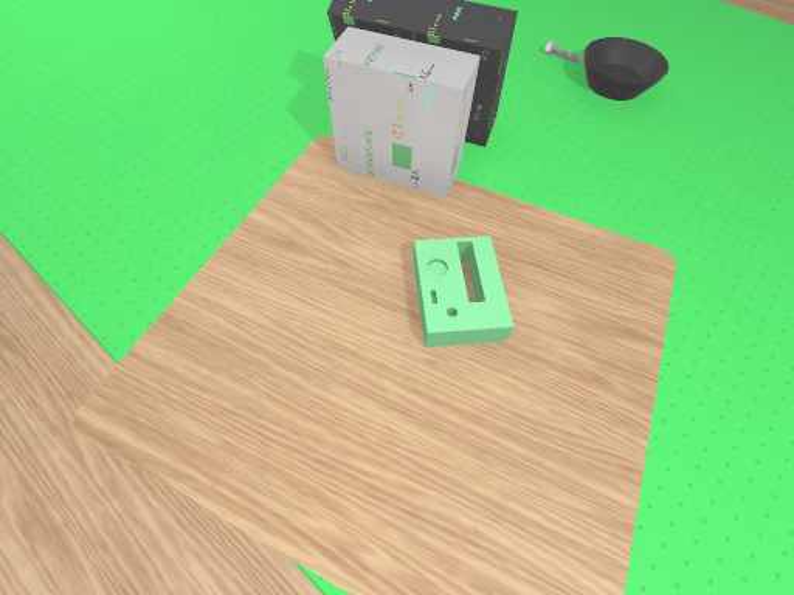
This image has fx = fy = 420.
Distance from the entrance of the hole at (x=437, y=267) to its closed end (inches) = 0.2 in
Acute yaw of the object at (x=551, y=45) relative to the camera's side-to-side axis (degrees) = 39°
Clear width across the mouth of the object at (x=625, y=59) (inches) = 4.1 in
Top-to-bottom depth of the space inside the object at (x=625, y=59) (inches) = 1.1 in
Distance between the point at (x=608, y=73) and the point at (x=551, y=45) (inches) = 3.5 in
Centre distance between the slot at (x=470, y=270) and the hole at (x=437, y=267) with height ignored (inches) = 1.2 in
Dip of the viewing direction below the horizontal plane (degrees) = 59°
